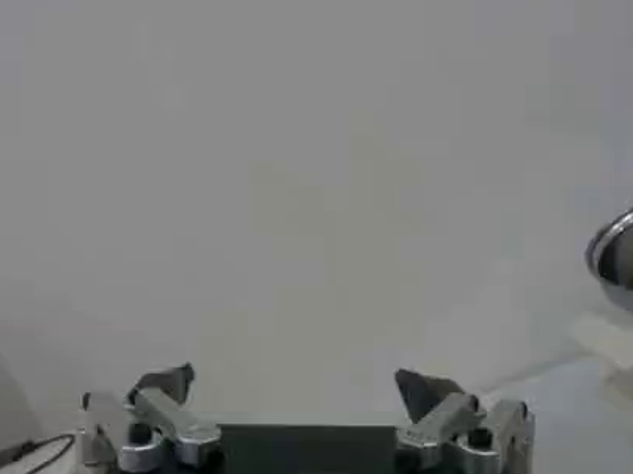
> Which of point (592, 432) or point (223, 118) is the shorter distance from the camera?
point (592, 432)
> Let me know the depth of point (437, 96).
65.4 centimetres
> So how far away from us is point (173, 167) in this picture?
68.5 centimetres
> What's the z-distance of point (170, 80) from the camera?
65.9 centimetres
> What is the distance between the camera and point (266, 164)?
68.0 centimetres
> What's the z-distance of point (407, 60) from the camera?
64.5 centimetres
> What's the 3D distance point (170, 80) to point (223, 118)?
8.4 centimetres
